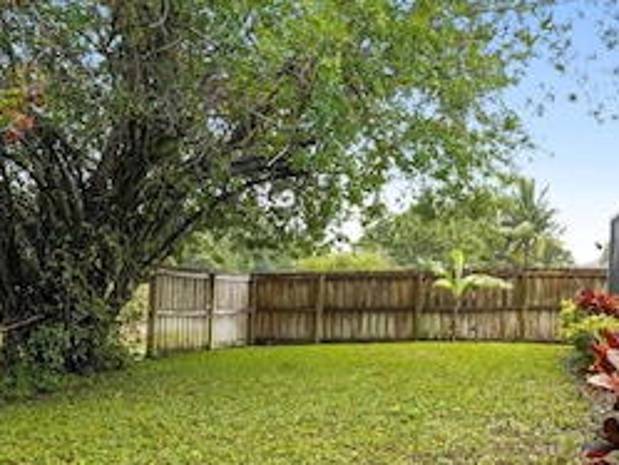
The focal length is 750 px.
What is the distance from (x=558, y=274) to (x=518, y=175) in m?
4.39

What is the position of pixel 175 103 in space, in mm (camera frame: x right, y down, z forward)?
(-1124, -1103, 6719)

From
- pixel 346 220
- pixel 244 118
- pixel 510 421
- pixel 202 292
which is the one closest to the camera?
pixel 510 421

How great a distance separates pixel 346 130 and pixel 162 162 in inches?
97.0

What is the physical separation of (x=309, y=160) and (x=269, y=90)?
78cm

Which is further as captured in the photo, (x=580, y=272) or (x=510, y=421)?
(x=580, y=272)

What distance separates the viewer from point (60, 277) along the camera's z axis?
8549 mm

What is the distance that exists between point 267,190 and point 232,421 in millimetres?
4327

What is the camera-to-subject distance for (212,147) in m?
7.60

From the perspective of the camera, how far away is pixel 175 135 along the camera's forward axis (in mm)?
7477

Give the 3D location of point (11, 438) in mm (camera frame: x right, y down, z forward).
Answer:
(-2167, 1538, 5729)

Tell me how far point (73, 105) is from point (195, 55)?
1081mm

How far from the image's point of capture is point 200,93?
681 centimetres

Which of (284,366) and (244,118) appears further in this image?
(284,366)

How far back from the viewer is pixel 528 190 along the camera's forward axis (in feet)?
77.2

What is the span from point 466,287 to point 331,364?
4763 mm

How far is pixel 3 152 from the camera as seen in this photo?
7652mm

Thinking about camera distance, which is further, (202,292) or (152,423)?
(202,292)

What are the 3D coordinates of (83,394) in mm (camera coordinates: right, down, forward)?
(-2265, 1669, 7861)

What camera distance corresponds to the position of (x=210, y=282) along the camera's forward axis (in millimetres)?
13142

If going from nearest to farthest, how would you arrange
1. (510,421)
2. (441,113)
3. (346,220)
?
(510,421), (441,113), (346,220)

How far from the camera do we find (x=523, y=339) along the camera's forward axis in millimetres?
14131

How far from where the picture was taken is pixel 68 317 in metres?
8.72
